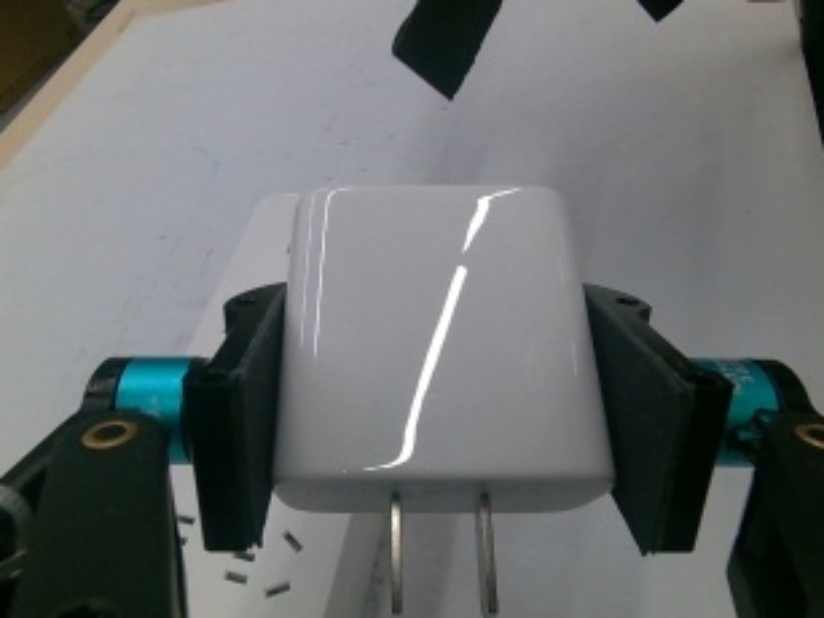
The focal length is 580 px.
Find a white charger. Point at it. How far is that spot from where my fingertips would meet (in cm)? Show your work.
Where the fingertips would meet: at (428, 361), depth ≈ 11.4 cm
White charger: at (444, 407), depth ≈ 7.2 cm
Forward = object depth - fingertip depth = 7.2 - 11.4 = -4.2 cm
Right of the fingertips ≈ -0.2 cm
Down from the fingertips ≈ 0.3 cm
Straight-line distance = √(forward² + right² + down²) = √((-4.2)² + (-0.2)² + 0.3²) = 4.2 cm
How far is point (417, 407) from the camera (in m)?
0.072
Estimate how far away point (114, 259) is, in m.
0.329
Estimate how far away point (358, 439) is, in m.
0.070
